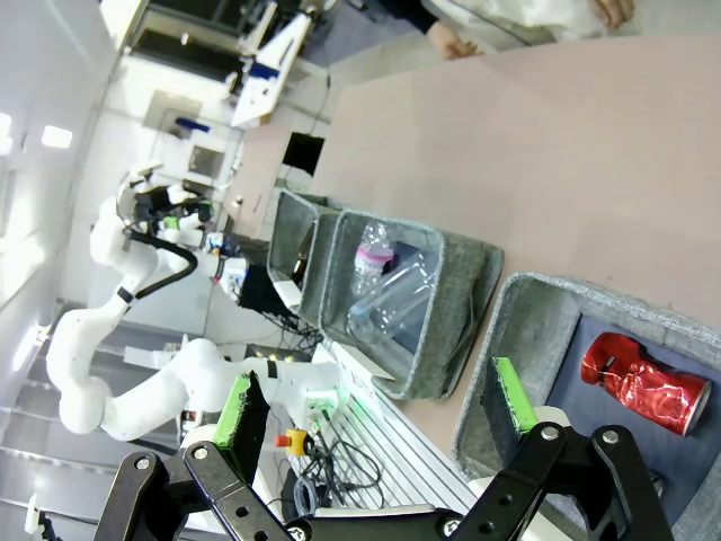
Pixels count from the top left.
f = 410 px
Does the red can located at [642, 382] appear deeper in the image than pixel [98, 154]?
[1] No
[2] Yes
1
Could you check if pixel [442, 196] is closer to the camera than 800mm?
[1] No
[2] Yes
2
Depth reading at pixel [465, 244]?
[1] 323mm
[2] 483mm
2
